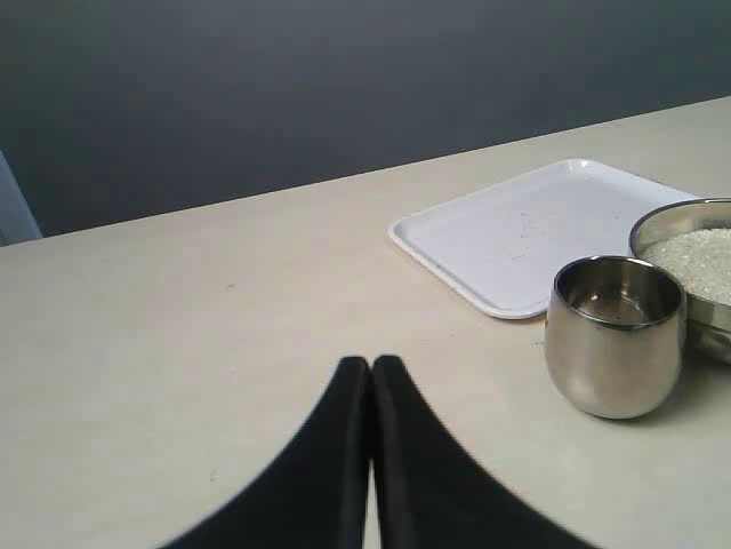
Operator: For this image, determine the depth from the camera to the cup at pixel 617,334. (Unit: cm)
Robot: 31.0 cm
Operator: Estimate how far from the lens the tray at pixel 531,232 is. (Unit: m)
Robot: 0.550 m
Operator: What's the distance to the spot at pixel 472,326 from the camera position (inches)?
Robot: 17.3 in
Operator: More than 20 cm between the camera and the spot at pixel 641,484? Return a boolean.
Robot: true
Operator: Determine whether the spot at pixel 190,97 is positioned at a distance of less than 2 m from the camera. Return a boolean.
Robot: true
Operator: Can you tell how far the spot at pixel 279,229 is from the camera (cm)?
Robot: 62.6 cm
